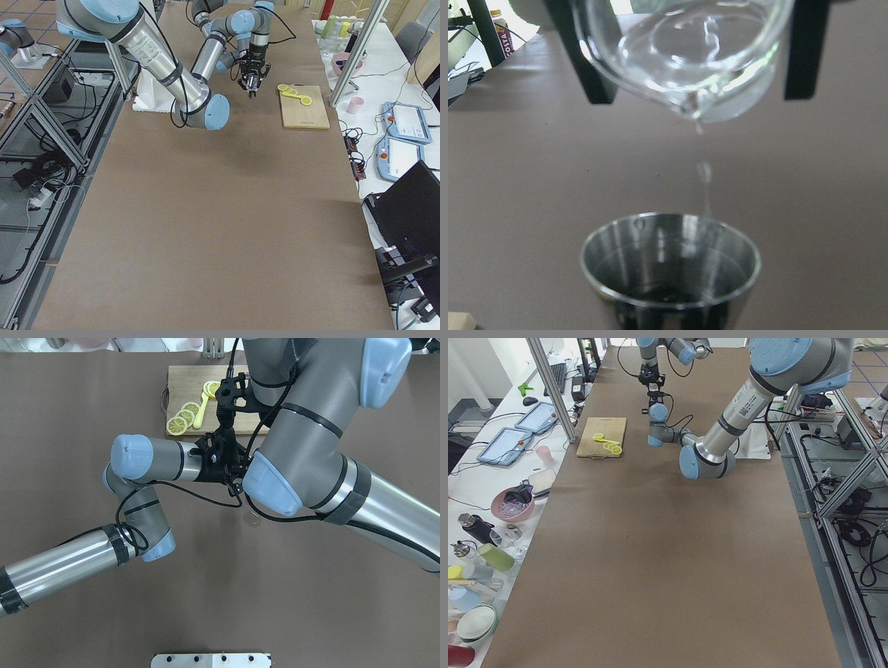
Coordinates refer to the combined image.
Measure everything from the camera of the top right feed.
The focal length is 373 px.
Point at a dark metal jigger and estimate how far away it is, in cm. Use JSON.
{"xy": [671, 282], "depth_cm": 12.2}
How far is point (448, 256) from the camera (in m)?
0.396
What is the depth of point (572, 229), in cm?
40.5
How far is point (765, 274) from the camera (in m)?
0.326
